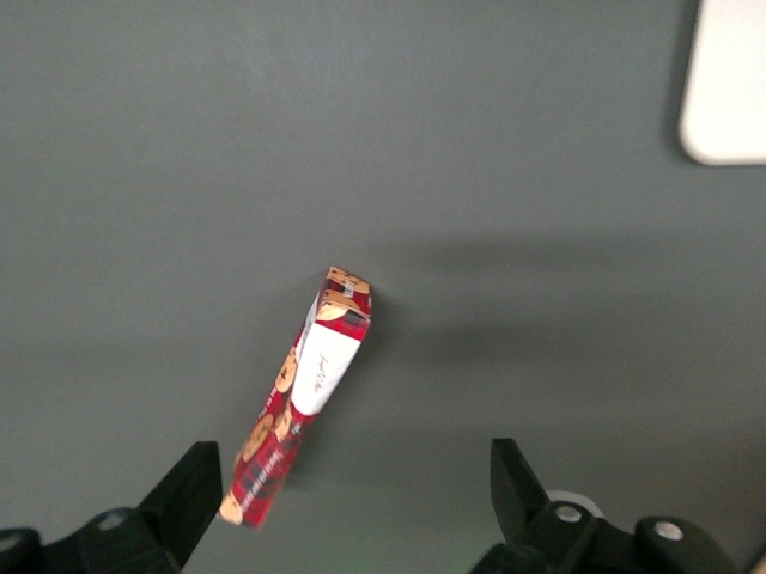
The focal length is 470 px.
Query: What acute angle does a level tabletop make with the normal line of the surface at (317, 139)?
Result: 90 deg
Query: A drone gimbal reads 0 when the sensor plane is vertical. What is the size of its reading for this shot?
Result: 72 deg
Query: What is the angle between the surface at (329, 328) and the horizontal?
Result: 13 deg
